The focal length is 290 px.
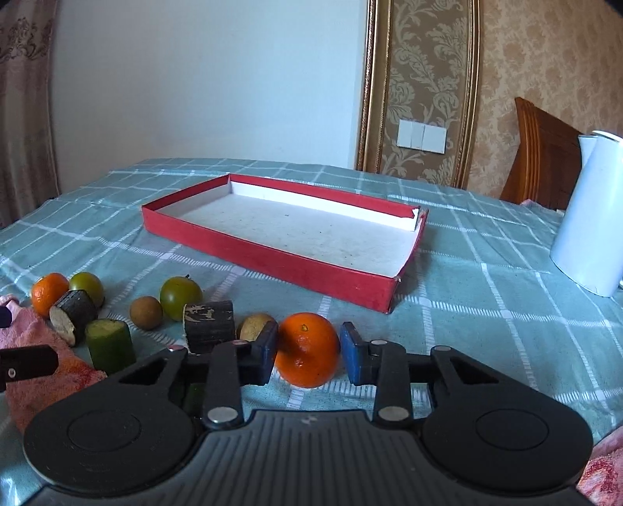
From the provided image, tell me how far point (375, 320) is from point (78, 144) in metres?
1.254

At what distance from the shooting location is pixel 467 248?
358mm

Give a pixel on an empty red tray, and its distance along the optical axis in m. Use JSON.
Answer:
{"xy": [273, 257], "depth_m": 0.256}

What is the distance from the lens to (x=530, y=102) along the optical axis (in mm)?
775

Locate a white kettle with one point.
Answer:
[592, 218]

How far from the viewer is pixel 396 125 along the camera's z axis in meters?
0.818

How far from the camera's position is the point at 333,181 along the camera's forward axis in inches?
22.64

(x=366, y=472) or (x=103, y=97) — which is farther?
(x=103, y=97)

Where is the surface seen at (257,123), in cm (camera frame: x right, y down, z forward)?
(-16.7, -45.0, 87.8)

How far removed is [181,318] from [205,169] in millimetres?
528

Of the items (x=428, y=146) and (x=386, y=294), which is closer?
(x=386, y=294)

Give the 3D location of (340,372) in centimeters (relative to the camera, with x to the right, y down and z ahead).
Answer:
(2.1, 7.4, 18.1)

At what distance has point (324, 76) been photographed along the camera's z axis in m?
0.809

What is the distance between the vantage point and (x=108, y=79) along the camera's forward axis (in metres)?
0.727

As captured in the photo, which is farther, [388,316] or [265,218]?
[265,218]

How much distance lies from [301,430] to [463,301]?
0.255 meters

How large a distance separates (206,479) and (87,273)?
244 millimetres

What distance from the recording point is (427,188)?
0.605 m

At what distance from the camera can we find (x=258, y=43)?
2.424 feet
